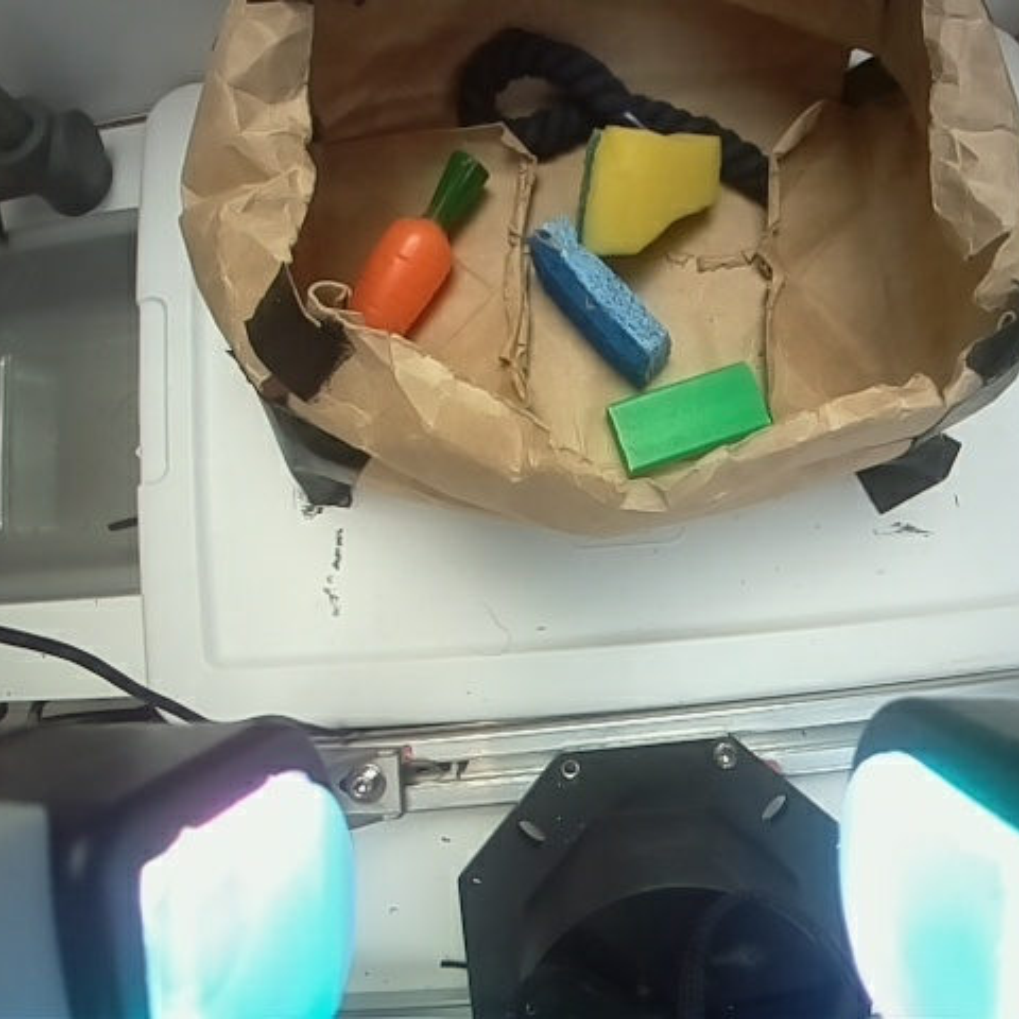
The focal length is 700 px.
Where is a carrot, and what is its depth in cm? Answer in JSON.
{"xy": [404, 272], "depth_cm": 27.9}
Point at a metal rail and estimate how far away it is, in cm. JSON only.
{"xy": [773, 733], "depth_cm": 28.3}
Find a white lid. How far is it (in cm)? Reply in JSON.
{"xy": [625, 597], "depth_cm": 28.8}
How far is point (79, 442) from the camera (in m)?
0.328
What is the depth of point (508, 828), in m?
0.259
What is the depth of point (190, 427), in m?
0.299
